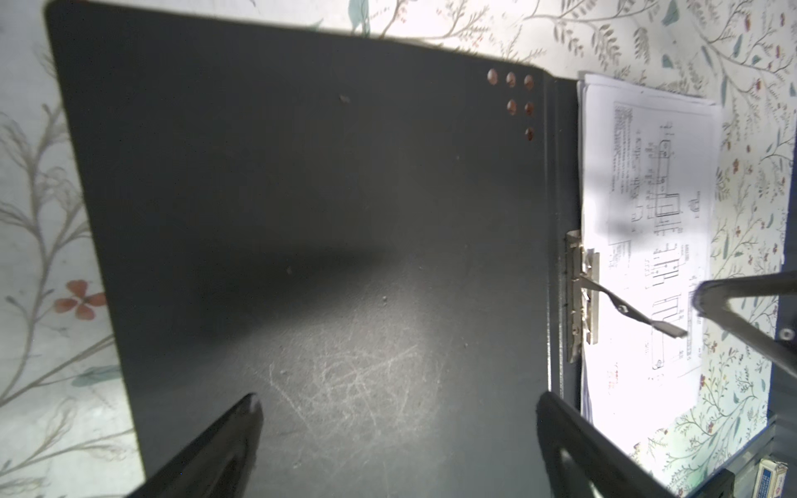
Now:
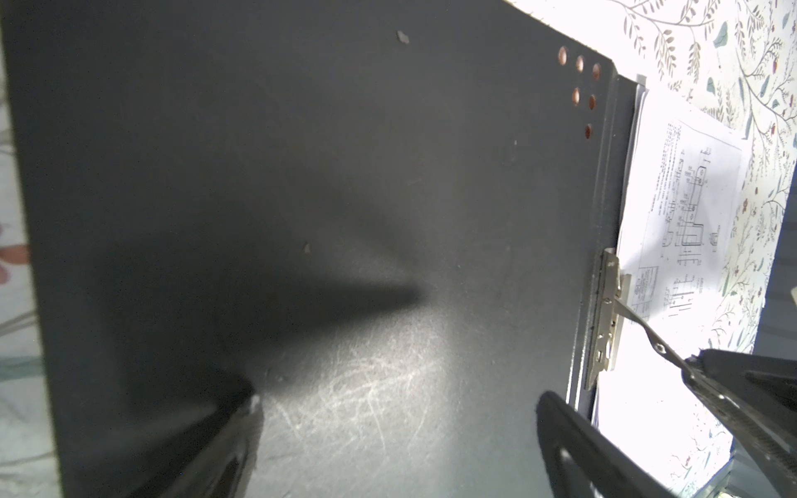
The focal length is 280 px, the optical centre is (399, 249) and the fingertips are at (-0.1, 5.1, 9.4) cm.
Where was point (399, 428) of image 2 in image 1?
[385, 406]
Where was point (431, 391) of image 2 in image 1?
[410, 374]
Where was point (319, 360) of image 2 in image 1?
[310, 355]
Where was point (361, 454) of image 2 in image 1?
[356, 429]
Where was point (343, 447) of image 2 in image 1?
[339, 424]
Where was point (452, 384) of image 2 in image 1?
[429, 367]
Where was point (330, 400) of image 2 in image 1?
[323, 386]
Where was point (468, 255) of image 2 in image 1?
[427, 257]
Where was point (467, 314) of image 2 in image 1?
[434, 306]
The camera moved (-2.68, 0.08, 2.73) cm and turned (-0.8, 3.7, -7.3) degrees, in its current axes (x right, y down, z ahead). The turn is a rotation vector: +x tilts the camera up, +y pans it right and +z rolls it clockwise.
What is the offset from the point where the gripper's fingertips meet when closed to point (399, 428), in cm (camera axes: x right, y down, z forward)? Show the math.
Match in image 1: (385, 406)
Lens distortion: small
Corrected for the turn = (385, 406) rotated by (0.8, -3.7, 7.3) degrees = (347, 398)
Parallax in x = 347 - 399 = -52 px
Pixels from centre = 347 - 399 = -52 px
Depth = (focal length * move right - pixels from centre * move ahead) / parallax = (280 * (-2.68) - (-52) * 2.73) / (-52) = (-750.4 - (-141.96)) / (-52) = -608.44 / (-52) = 11.7 cm
Right of the camera ~ 0.0 cm
Down from the camera ~ 7.0 cm
From the fingertips = (right, down, depth) - fingertips = (0.0, 7.0, 11.7) - (-0.1, 5.1, 9.4) = (0.1, 1.9, 2.3) cm
Between the fingers? no
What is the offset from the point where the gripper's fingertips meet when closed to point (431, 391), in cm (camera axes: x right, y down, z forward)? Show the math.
Match in image 1: (410, 374)
Lens distortion: small
Corrected for the turn = (410, 374) rotated by (0.8, -3.7, 7.3) degrees = (376, 369)
Parallax in x = 376 - 431 = -55 px
Pixels from centre = 376 - 399 = -23 px
Depth = (focal length * move right - pixels from centre * move ahead) / parallax = (280 * (-2.68) - (-23) * 2.73) / (-55) = (-750.4 - (-62.79)) / (-55) = -687.61 / (-55) = 12.5 cm
Right of the camera ~ 1.4 cm
Down from the camera ~ 5.9 cm
From the fingertips = (right, down, depth) - fingertips = (1.4, 5.9, 12.5) - (-0.1, 5.1, 9.4) = (1.5, 0.8, 3.1) cm
Between the fingers? no
